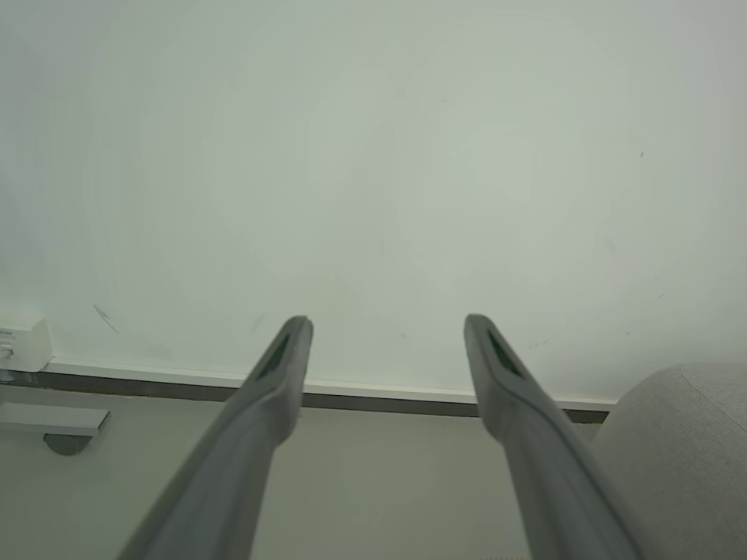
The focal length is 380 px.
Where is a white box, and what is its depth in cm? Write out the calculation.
Position in the image: (16, 342)
Endpoints: (10, 312), (26, 371)
Span in the image = sqrt((26 - 10)**2 + (371 - 312)**2) = 61 px
Real span ~ 10.7 cm
Distance from the camera = focal length * real span / span in the image = 380 * 10.7 / 61 = 66.7 cm
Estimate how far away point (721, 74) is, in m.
0.574
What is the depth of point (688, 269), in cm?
74.0
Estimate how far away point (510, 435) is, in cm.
8.0
